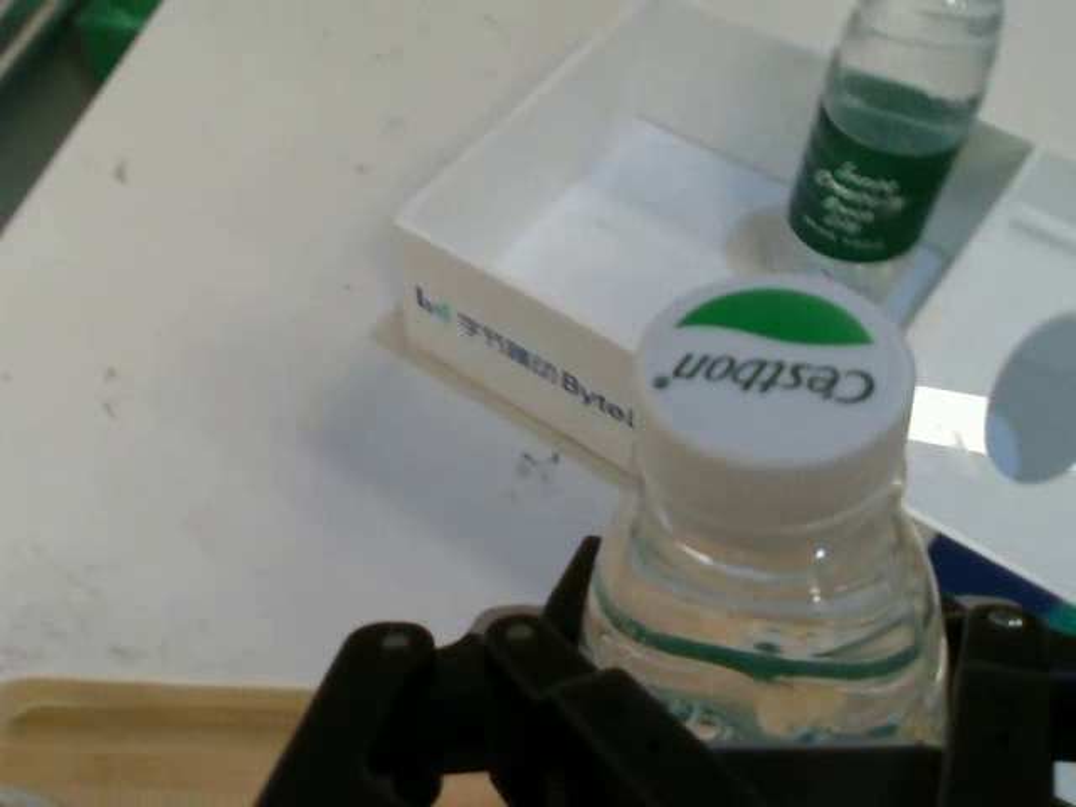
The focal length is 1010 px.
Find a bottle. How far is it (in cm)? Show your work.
Location: (913, 59)
Opposite edges: (821, 103), (954, 156)
Apparent size = √((954 − 821)² + (156 − 103)²) = 143 px
Physical size ≈ 5.6 cm
Distance from the camera = focal length × physical size / apparent size = 1010 × 5.6 / 143 = 39.6 cm
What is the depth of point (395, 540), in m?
0.413
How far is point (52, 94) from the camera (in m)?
0.772
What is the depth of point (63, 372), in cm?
46.1
